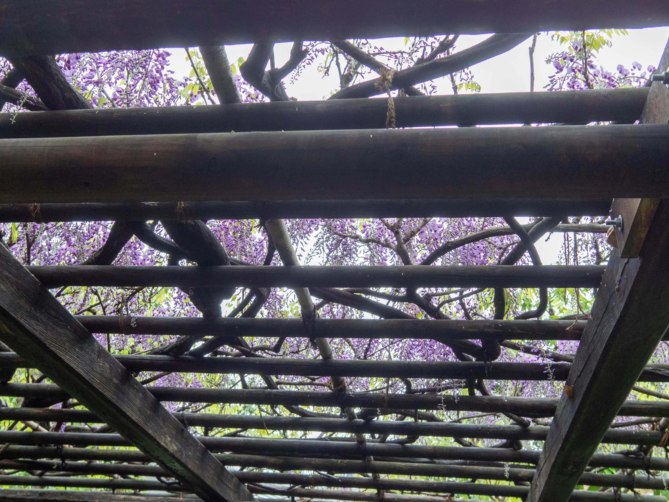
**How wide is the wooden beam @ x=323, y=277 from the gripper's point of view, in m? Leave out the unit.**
0.06

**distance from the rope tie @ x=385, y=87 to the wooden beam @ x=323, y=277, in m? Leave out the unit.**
0.88

